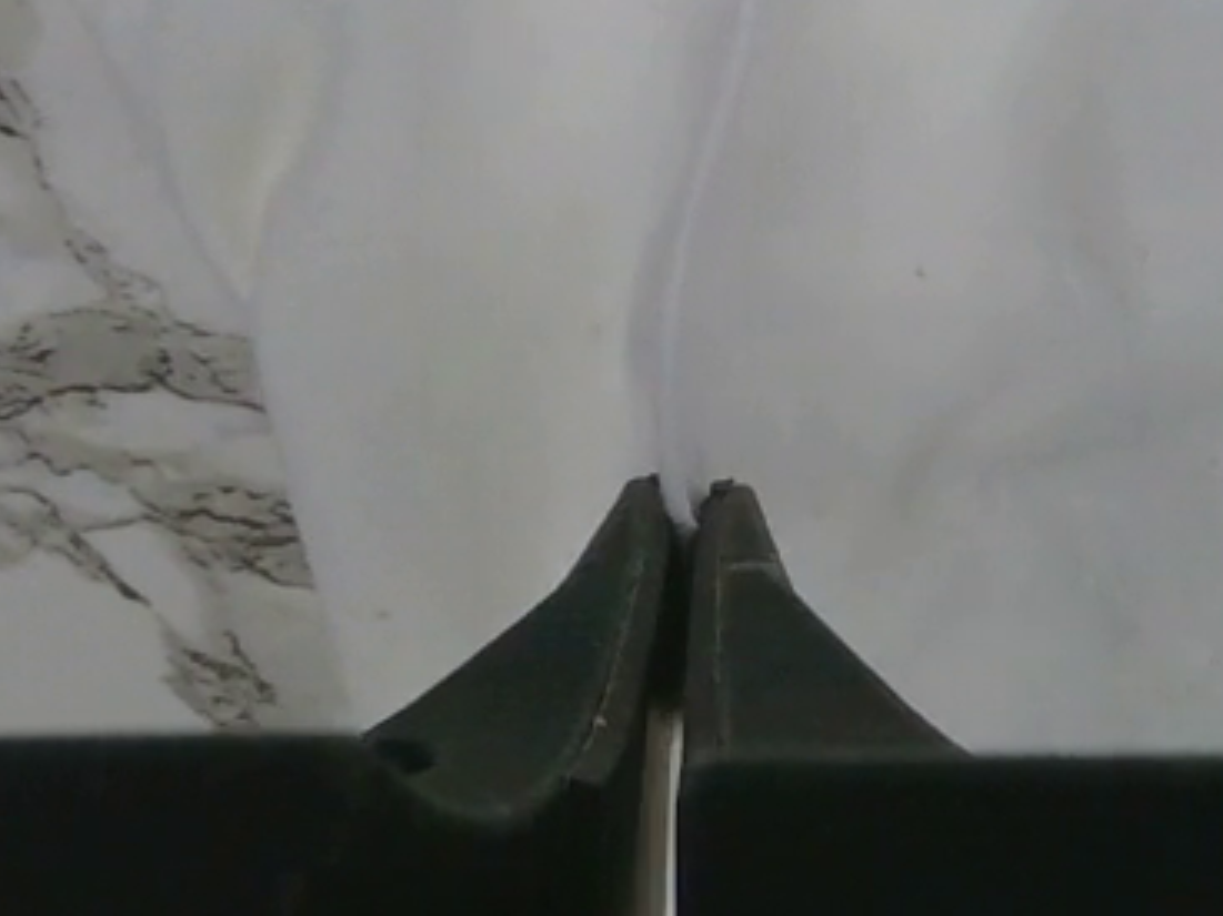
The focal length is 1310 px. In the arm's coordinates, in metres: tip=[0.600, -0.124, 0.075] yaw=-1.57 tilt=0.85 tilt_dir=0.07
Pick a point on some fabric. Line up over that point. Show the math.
Fabric: pixel (1098, 68)
Where the gripper would land: (730, 469)
Error right in the picture ≈ 0.053 m
Error up in the picture ≈ 0.059 m
Picture right, in the arm's axes = (cos(yaw), sin(yaw)) = (cos(-1.57), sin(-1.57)) = (0.001, -1.000)
Picture up, in the arm's axes = (-sin(yaw), cos(yaw)) = (1.000, 0.001)
Move = error right * picture right + error up * picture up = 0.053 * (0.001, -1.000) + 0.059 * (1.000, 0.001) = (0.059, -0.053) m
Target = tip + move = (0.600, -0.124) + (0.059, -0.053) = (0.659, -0.177) m
Distance to move = sqrt(0.059^2 + (-0.053)^2) = 0.079 m
Already lined up (within 0.02 m)? 0.079 >= 0.02, so no
